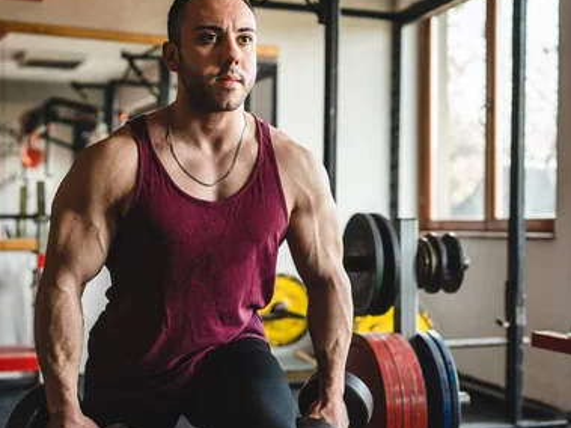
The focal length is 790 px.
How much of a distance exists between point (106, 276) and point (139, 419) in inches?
118

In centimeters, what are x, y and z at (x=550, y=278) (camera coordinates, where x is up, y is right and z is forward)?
(-29, 121, 357)

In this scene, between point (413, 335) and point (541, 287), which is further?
point (541, 287)

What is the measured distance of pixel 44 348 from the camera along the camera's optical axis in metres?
1.36

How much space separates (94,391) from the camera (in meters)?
1.47

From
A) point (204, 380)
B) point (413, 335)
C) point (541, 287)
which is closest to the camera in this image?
point (204, 380)

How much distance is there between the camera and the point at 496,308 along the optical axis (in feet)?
13.1

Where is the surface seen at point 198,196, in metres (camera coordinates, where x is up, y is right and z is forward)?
(0.03, -0.16, 1.46)

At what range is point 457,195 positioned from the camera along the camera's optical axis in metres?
4.52

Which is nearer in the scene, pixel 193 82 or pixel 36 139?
pixel 193 82

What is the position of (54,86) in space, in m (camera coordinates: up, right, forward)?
(0.68, -1.24, 4.29)

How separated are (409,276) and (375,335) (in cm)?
23

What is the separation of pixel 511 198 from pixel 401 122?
5.32ft

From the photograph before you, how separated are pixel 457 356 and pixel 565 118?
1.51m

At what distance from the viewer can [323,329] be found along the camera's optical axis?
1555 mm

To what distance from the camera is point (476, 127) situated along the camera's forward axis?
4.33 meters

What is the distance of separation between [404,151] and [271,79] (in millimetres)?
918

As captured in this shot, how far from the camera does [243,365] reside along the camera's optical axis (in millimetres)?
1392

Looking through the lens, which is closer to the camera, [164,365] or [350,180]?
[164,365]

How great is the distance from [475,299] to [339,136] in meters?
1.25

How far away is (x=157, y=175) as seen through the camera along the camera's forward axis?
56.5 inches

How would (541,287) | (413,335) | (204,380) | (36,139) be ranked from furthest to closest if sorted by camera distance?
(36,139)
(541,287)
(413,335)
(204,380)

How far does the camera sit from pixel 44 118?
429cm
